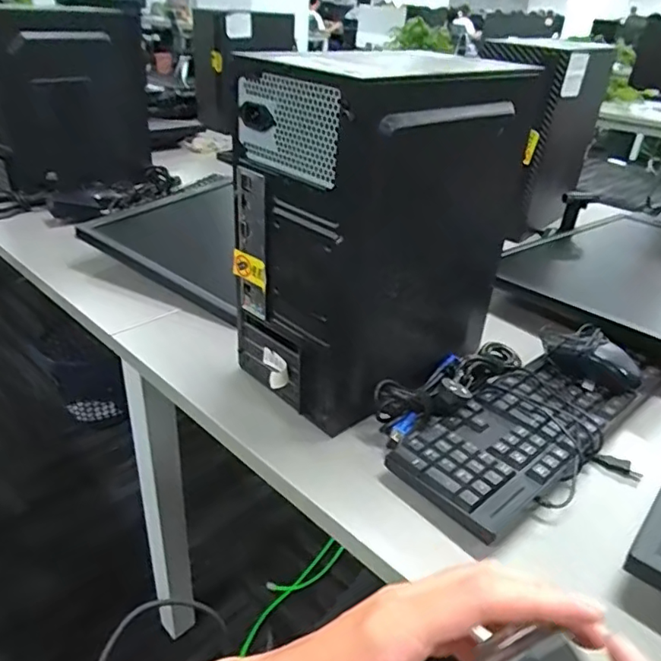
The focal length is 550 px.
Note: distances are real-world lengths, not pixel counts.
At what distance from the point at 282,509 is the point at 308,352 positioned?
91.7cm

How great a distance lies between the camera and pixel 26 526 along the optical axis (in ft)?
4.456

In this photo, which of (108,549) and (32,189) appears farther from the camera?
(108,549)

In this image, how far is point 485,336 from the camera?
73.3cm

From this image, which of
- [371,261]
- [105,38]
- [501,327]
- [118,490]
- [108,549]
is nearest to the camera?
[371,261]

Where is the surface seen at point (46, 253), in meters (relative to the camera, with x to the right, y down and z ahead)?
(-0.497, -0.135, 0.963)

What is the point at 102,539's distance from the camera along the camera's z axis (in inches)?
50.97

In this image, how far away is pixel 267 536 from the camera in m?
1.353

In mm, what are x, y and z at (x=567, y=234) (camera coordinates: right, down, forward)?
(468, -190, 1087)

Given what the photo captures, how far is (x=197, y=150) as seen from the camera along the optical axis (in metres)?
1.615

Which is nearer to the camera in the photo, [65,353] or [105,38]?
[105,38]

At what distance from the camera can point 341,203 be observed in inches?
18.74

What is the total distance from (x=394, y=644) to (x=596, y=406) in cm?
47.0

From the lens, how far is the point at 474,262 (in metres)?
0.635

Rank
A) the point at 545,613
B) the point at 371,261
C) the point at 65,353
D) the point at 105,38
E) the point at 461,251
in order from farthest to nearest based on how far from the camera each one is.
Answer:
the point at 65,353
the point at 105,38
the point at 461,251
the point at 371,261
the point at 545,613

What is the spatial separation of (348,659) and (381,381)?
35.5 centimetres

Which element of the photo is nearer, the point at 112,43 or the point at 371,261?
the point at 371,261

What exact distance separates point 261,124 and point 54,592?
1149 millimetres

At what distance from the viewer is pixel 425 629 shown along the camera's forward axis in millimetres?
229

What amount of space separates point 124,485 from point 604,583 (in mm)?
1231

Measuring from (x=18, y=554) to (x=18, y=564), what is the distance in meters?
0.037

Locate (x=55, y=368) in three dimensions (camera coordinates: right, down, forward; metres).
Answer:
(-0.826, 0.115, 1.649)

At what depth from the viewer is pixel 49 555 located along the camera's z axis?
127.9 cm
